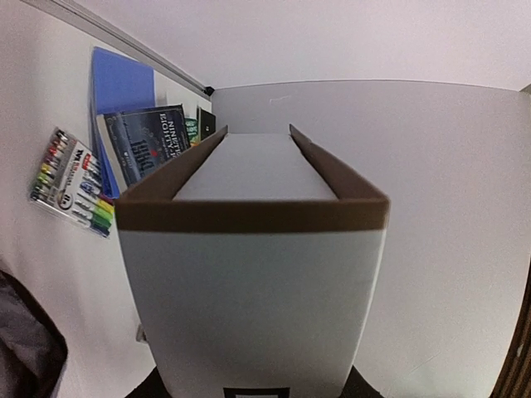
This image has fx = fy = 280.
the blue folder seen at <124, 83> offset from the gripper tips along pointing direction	37.8 cm.
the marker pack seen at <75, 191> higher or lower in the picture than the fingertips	Higher.
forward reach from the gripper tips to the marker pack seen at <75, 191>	21.8 cm.
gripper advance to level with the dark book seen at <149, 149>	35.3 cm.
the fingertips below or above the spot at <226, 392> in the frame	Above.
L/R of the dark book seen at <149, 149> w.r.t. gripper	Left.
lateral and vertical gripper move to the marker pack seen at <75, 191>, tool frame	Left 23.6 cm and down 4.3 cm.
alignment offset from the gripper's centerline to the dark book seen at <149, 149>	Left 17.6 cm and down 3.2 cm.
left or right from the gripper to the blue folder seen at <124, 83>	Left.
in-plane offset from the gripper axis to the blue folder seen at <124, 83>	Left 22.0 cm and up 7.7 cm.
